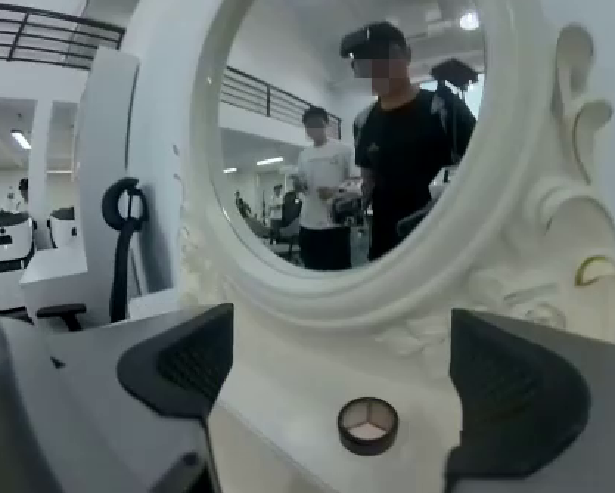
Query: Compute the depth of the spot at pixel (x=276, y=383) in camera coordinates. Tell me briefly.
Result: Estimated at 0.23 meters.
Query: How far is the spot at pixel (x=509, y=49) from me, looking through this camera? Answer in a sentence.
Result: The depth is 0.08 meters.
Query: Please report the distance between the lens and the spot at pixel (x=539, y=242). Tell me briefly.
Result: 0.10 meters from the camera.
Query: Seen from the camera, which is farther off, the spot at pixel (x=413, y=312) or the spot at pixel (x=235, y=288)? Tell me briefly.
Result: Looks like the spot at pixel (x=235, y=288).
Query: If I'm looking through this camera, how far away is the spot at pixel (x=344, y=334)? Answer in a sentence.
Result: I'd estimate 0.23 meters.
Query: How much distance separates the camera from the spot at pixel (x=536, y=238)? Tell me briefly.
Result: Estimated at 0.10 meters.
